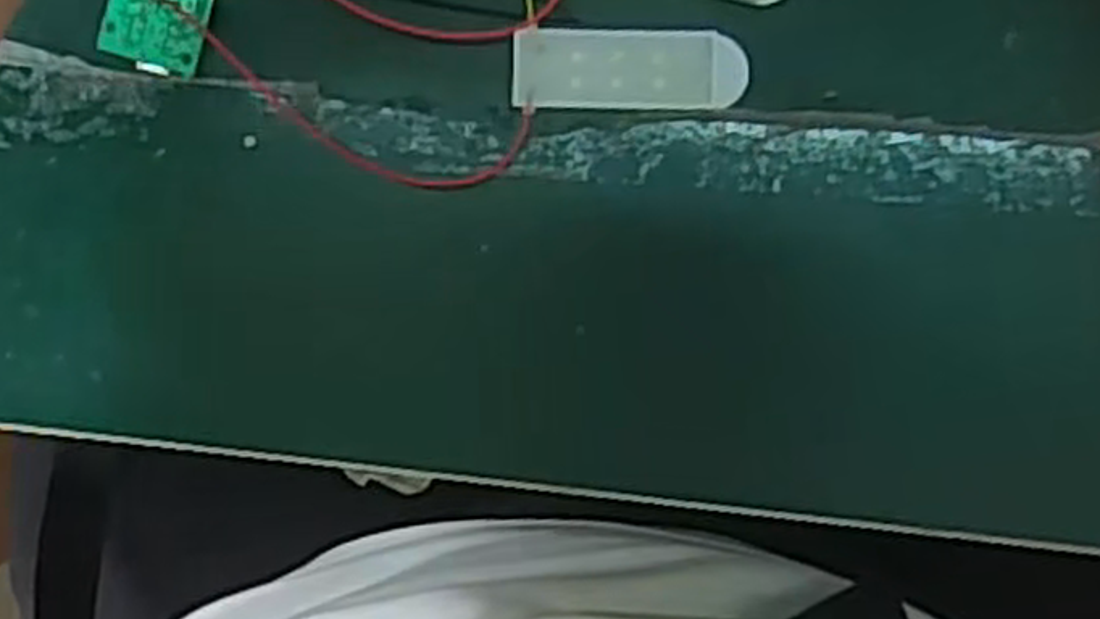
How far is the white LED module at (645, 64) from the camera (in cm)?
32.1
